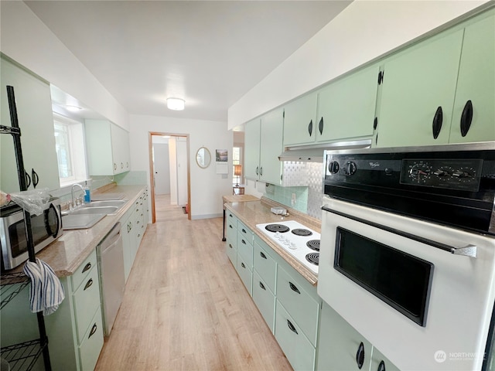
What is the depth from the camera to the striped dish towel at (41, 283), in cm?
100.7
